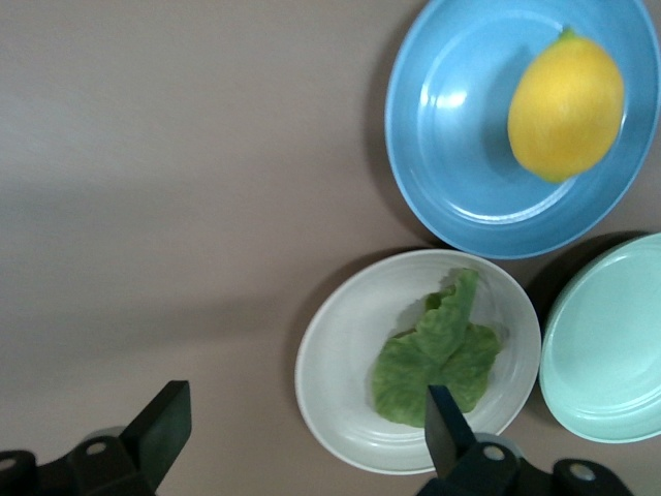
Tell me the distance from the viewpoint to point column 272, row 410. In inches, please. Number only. 13.1
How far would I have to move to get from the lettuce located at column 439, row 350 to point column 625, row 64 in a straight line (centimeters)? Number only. 24.2
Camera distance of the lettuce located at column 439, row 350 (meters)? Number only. 0.304
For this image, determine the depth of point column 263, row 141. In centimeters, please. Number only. 27.3
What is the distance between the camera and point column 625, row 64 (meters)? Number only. 0.279
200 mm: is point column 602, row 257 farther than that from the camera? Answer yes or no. Yes.
